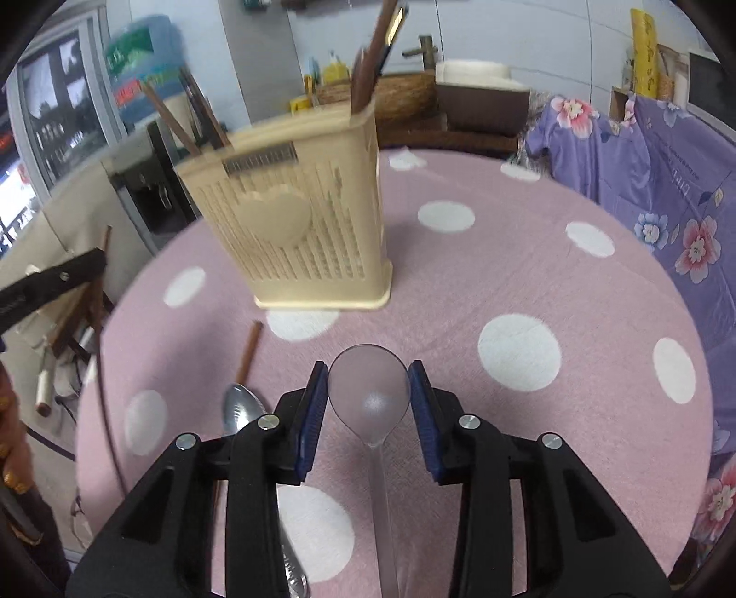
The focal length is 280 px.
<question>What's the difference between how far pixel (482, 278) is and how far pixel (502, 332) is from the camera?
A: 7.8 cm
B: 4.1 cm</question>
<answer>B</answer>
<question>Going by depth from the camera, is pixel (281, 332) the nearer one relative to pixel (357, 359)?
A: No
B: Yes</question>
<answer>A</answer>
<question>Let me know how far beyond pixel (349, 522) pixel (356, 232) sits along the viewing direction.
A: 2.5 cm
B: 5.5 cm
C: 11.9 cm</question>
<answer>B</answer>
